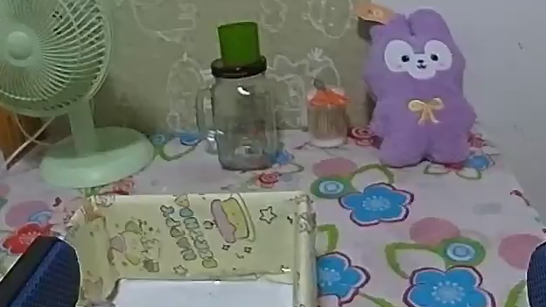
Hey, how wide's the purple plush?
A: 22.9 centimeters B: 42.7 centimeters C: 6.6 centimeters D: 12.3 centimeters
D: 12.3 centimeters
Guess how far the purple plush is from the lens.
A: 31.0 centimeters B: 14.3 centimeters C: 67.4 centimeters
C: 67.4 centimeters
